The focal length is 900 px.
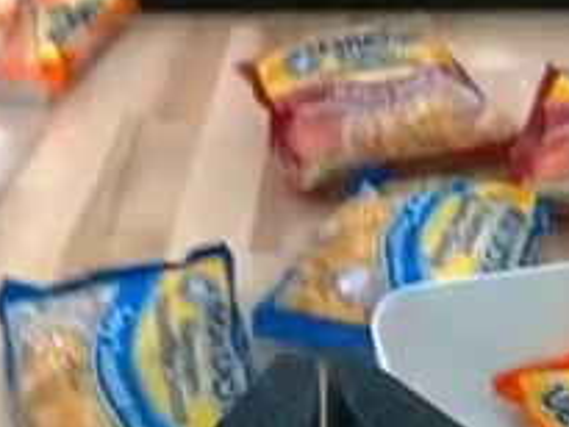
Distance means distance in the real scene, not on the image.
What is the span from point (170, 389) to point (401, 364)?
0.326 ft

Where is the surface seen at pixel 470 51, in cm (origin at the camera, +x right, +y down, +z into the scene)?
(13.1, -11.5, 64.7)

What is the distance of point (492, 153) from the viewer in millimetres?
535

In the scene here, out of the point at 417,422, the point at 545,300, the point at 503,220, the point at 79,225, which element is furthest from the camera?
the point at 79,225

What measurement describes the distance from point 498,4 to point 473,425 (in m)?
0.402

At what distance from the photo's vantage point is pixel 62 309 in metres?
0.415

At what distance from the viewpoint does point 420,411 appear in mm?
87

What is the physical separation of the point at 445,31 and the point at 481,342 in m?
0.356

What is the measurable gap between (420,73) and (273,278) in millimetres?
168

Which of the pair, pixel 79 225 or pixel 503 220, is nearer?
pixel 503 220

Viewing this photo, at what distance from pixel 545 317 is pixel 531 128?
17.8cm

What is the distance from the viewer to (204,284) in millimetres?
427

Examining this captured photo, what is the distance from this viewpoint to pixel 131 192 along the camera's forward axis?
1.756 ft

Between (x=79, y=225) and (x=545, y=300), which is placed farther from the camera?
(x=79, y=225)

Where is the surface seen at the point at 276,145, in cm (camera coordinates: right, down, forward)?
(-0.6, -4.0, 54.1)

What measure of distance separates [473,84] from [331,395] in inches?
19.23

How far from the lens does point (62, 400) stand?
37.6 centimetres

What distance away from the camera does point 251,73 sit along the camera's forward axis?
571 millimetres

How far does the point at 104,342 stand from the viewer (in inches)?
15.55

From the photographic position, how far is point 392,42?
0.578 meters

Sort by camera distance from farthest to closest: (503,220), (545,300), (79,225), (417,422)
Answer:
(79,225) → (503,220) → (545,300) → (417,422)

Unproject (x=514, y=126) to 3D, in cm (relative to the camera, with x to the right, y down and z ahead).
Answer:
(13.6, -5.2, 54.4)
